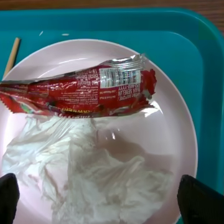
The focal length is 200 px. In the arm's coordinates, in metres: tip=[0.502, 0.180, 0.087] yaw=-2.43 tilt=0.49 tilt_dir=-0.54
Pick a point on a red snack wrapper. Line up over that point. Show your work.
Red snack wrapper: at (80, 93)
Going straight down, the gripper lands at: (112, 157)
Offset right in the image ≈ -0.024 m
Offset up in the image ≈ 0.051 m
Image right, in the arm's axes = (cos(yaw), sin(yaw)) = (cos(-2.43), sin(-2.43)) = (-0.757, -0.653)
Image up, in the arm's axes = (-sin(yaw), cos(yaw)) = (0.653, -0.757)
Move = offset right · image right + offset up · image up = -0.024 · (-0.757, -0.653) + 0.051 · (0.653, -0.757) = (0.051, -0.023) m
Goal = tip + move = (0.502, 0.180) + (0.051, -0.023) = (0.553, 0.157) m
Distance to move = √(0.051² + (-0.023)²) = 0.056 m
Already lined up (within 0.02 m)? 0.056 ≥ 0.02, so no
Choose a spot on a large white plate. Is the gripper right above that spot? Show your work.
Large white plate: at (177, 134)
Going straight down, the gripper lands at: (112, 157)
Offset right in the image ≈ 0.052 m
Offset up in the image ≈ 0.019 m
Image right, in the arm's axes = (cos(yaw), sin(yaw)) = (cos(-2.43), sin(-2.43)) = (-0.757, -0.653)
Image up, in the arm's axes = (-sin(yaw), cos(yaw)) = (0.653, -0.757)
Move = offset right · image right + offset up · image up = 0.052 · (-0.757, -0.653) + 0.019 · (0.653, -0.757) = (-0.027, -0.048) m
Goal = tip + move = (0.502, 0.180) + (-0.027, -0.048) = (0.475, 0.132) m
Distance to move = √((-0.027)² + (-0.048)²) = 0.055 m
Lined up (within 0.02 m)? 0.055 ≥ 0.02, so no
